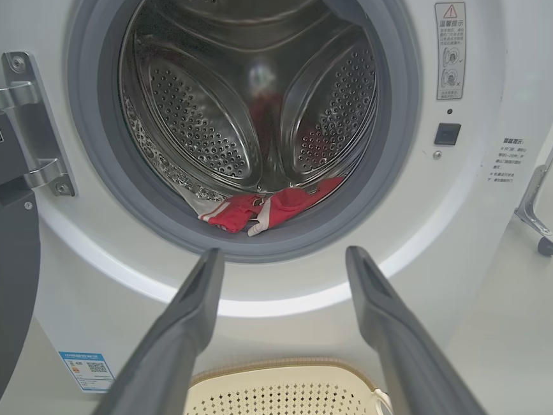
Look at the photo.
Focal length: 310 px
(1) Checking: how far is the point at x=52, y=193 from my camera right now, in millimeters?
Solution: It's about 341 mm away.
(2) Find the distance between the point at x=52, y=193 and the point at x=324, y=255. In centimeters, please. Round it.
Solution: Looks like 32 cm.
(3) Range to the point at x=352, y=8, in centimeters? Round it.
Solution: 25 cm, roughly.
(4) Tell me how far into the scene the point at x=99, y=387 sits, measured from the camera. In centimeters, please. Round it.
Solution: Its depth is about 49 cm.
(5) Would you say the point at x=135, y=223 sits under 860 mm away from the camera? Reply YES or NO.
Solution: YES.
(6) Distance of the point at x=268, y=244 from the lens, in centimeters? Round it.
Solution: Estimated at 38 cm.
